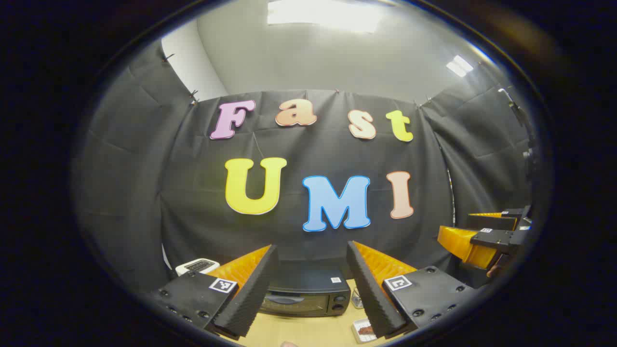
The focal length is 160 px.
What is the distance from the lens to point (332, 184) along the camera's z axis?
2.620 ft

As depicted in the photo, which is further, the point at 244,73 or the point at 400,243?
the point at 244,73

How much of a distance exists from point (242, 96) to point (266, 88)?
60.24 inches

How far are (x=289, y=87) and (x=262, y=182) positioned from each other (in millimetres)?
2115

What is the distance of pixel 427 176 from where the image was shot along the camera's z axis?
792 millimetres

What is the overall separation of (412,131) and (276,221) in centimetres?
114.1

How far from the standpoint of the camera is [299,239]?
723 mm

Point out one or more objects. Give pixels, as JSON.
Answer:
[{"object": "smaller light", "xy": [459, 65]}]

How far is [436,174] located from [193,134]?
1700 mm

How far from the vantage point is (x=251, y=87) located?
6.657 feet

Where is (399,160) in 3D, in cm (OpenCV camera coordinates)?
(57.5, -12.4, 85.6)

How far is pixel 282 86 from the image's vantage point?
2047 mm

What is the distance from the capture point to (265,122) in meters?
0.868

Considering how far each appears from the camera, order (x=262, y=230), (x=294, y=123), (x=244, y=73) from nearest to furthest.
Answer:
(x=262, y=230) < (x=294, y=123) < (x=244, y=73)

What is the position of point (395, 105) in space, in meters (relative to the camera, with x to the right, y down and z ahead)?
(0.681, -0.644, 0.948)

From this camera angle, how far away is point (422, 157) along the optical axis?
83.7cm

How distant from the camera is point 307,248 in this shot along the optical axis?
71.4 cm
